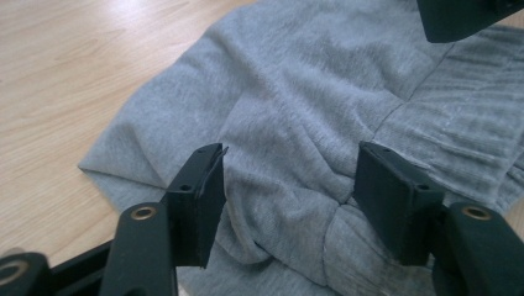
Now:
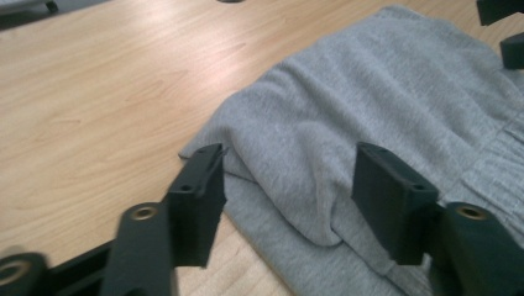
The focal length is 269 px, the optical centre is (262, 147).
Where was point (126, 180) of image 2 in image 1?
[50, 133]
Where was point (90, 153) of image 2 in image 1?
[11, 110]
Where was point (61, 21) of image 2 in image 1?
out of view
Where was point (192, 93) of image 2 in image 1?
[128, 49]
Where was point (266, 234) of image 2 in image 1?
hidden
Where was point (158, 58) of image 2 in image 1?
[94, 19]
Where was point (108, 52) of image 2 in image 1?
[37, 15]
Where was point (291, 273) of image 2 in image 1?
hidden
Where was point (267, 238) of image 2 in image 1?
hidden
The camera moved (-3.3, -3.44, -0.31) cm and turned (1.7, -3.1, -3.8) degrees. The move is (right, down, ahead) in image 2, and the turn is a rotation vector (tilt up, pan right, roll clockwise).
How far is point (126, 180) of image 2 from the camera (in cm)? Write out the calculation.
Match in image 1: (50, 133)
Lens distortion: small
Corrected for the turn = (50, 133) rotated by (-1.7, 3.1, 3.8) degrees = (74, 128)
Parallax in x = 74 - 126 = -52 px
Pixels from centre = 74 - 262 = -188 px
Depth = (focal length × move right - pixels from centre × move ahead) / parallax = (269 × (-3.3) - (-188) × (-0.31)) / (-52) = (-887.7 - 58.28) / (-52) = -945.98 / (-52) = 18.2 cm
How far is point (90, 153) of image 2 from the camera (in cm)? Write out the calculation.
Match in image 1: (11, 110)
Lens distortion: small
Corrected for the turn = (11, 110) rotated by (-1.7, 3.1, 3.8) degrees = (40, 104)
Parallax in x = 40 - 90 = -50 px
Pixels from centre = 40 - 262 = -222 px
Depth = (focal length × move right - pixels from centre × move ahead) / parallax = (269 × (-3.3) - (-222) × (-0.31)) / (-50) = (-887.7 - 68.82) / (-50) = -956.52 / (-50) = 19.1 cm
